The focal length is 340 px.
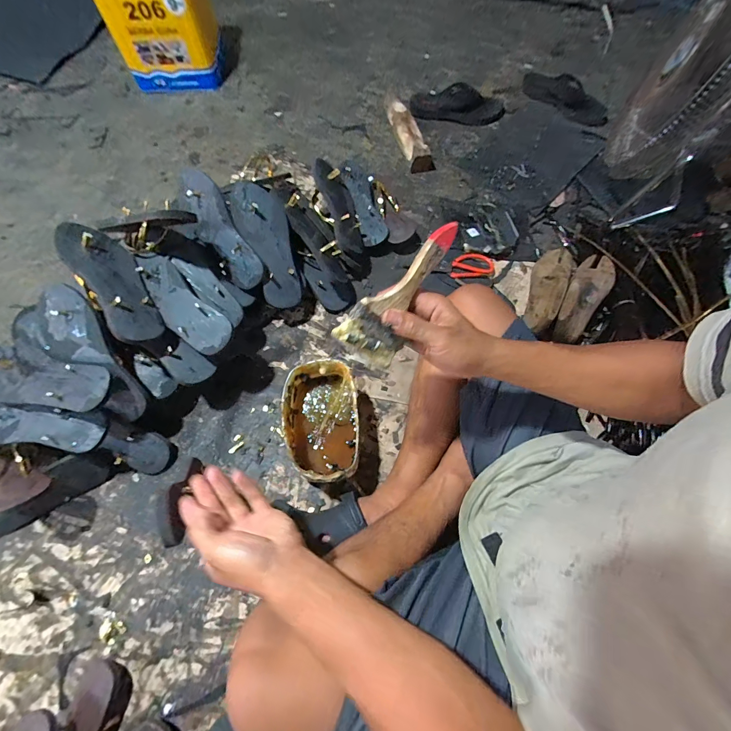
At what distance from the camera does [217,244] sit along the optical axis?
0.642 m

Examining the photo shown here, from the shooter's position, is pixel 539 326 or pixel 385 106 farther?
pixel 385 106

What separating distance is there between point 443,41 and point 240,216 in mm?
987

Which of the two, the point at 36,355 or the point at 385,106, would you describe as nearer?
the point at 36,355

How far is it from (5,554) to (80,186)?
855mm

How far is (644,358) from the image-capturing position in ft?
1.158

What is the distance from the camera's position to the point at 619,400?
1.206 ft

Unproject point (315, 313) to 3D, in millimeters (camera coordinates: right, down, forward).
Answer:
(-110, -113, 747)

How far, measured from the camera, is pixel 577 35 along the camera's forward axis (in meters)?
1.061

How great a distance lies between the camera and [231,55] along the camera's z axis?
107.0 cm

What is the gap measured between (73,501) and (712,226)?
4.923 feet

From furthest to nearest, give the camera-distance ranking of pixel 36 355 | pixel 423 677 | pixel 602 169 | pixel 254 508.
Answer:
pixel 602 169 > pixel 36 355 > pixel 254 508 > pixel 423 677

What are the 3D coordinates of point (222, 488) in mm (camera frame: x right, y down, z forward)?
(-164, 142, 396)

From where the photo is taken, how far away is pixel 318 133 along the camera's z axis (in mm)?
978

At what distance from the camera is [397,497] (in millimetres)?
533

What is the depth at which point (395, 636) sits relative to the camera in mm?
301

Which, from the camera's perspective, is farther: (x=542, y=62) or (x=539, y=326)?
(x=542, y=62)

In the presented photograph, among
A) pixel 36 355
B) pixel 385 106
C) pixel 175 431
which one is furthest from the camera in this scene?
pixel 385 106

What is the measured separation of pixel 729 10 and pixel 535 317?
23.89 inches

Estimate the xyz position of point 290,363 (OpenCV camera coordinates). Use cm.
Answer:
(-15.8, -0.3, 71.7)

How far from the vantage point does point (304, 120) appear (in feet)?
3.295

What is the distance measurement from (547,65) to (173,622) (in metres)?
1.606

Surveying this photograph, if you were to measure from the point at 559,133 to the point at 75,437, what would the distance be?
1313 millimetres
